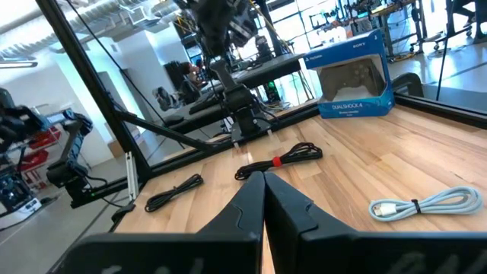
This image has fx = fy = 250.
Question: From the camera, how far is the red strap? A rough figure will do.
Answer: Close to 53 centimetres.

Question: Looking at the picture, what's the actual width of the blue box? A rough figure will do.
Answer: My estimate is 16 centimetres.

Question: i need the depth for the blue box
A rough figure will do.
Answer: Roughly 58 centimetres.

